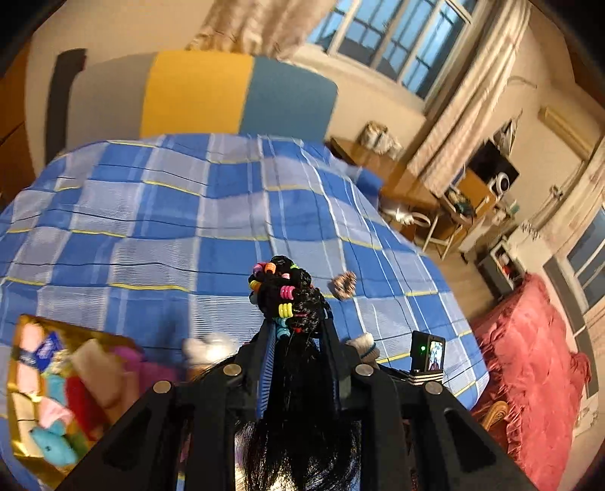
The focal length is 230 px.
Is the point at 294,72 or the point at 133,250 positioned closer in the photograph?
the point at 133,250

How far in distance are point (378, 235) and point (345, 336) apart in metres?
0.384

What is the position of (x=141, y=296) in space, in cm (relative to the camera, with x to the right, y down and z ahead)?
(-27.3, 5.7, 33.9)

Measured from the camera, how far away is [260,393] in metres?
0.067

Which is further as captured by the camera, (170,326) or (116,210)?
(116,210)

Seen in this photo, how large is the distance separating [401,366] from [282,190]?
1.710 feet

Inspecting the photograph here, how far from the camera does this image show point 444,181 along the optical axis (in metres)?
1.347

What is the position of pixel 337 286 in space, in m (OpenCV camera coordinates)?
(0.085, 0.048, 0.485)

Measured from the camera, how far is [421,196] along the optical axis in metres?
1.061

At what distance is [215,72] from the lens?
0.574m

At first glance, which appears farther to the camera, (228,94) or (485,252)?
(485,252)

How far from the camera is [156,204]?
47.9 centimetres

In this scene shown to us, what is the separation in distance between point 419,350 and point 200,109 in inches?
36.33

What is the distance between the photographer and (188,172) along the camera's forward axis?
570 mm

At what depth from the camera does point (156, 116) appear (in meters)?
0.592

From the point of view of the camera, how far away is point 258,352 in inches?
3.35

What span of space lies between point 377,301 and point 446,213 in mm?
1416

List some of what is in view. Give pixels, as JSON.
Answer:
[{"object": "black hairpiece", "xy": [287, 291]}, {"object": "gold box", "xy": [23, 446]}]
